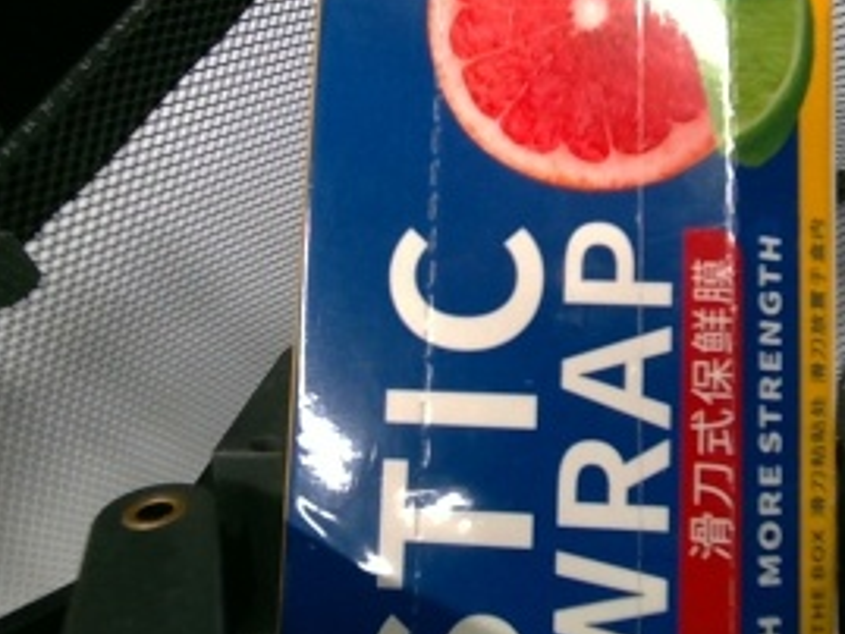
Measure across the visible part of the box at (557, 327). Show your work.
Actual size ~ 5.7 cm
Edge pixels: (303, 327), (830, 327)
Size in the image = 830 - 303 = 527 px
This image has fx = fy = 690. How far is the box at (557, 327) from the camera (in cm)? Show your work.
Distance = focal length * actual size / size in the image = 690 * 5.7 / 527 = 7.5 cm
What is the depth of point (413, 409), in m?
0.073
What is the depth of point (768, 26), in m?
0.074
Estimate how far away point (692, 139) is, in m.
0.073
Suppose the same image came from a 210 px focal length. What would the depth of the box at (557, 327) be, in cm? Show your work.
Distance = focal length * actual size / size in the image = 210 * 5.7 / 527 = 2.3 cm
